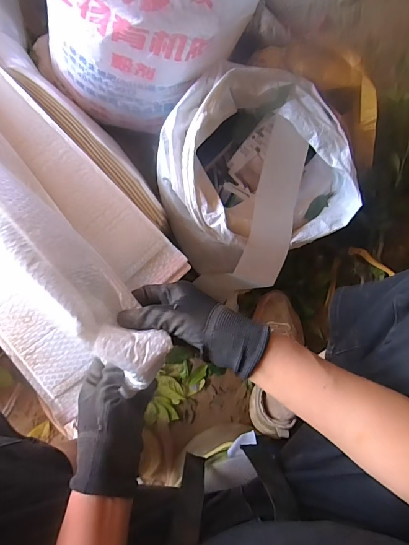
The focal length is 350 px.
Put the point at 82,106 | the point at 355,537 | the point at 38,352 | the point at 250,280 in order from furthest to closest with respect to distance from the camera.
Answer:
the point at 82,106 > the point at 250,280 > the point at 38,352 > the point at 355,537

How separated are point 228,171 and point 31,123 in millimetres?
317

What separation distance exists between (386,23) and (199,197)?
30.11 inches

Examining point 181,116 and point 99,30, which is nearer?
point 99,30

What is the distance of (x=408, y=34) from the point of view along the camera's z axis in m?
0.87

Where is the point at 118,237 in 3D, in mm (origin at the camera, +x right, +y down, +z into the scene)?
(-129, -52, 526)

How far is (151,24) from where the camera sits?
42.4cm

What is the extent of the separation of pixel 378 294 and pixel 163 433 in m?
0.47

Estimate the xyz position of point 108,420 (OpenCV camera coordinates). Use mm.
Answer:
(-95, 146, 348)

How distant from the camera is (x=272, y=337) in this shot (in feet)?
1.11

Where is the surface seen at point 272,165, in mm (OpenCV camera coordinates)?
(107, -169, 555)

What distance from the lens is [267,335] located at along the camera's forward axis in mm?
335

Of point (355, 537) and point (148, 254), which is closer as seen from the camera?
point (355, 537)

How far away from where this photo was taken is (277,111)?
1.800 ft

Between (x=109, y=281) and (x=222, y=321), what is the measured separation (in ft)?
0.44

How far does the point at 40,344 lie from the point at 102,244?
0.17 m

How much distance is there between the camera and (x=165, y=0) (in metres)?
0.39

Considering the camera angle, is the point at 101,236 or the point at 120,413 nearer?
the point at 120,413

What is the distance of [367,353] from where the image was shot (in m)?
0.43

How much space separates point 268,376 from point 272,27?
0.70 metres

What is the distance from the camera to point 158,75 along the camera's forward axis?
0.52 metres

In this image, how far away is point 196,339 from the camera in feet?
1.12

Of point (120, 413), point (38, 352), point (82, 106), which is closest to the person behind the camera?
point (120, 413)
